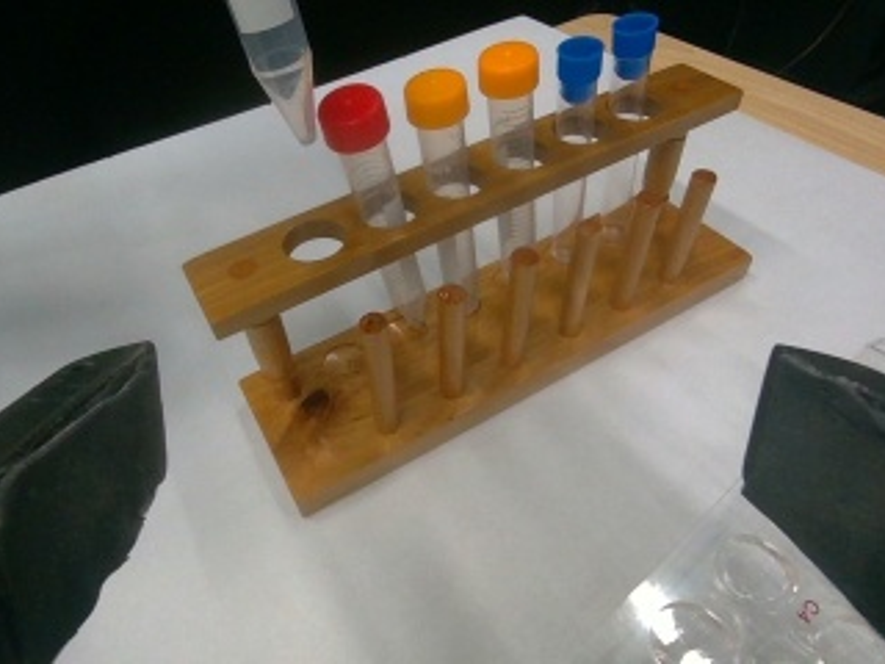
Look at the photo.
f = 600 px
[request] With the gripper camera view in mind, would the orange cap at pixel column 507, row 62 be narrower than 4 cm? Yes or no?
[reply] yes
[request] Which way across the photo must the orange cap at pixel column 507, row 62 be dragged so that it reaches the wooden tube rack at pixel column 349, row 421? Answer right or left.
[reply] left
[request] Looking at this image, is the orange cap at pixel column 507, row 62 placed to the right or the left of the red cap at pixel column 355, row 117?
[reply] right
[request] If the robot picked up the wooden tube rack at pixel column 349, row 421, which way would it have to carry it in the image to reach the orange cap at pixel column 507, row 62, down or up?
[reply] up
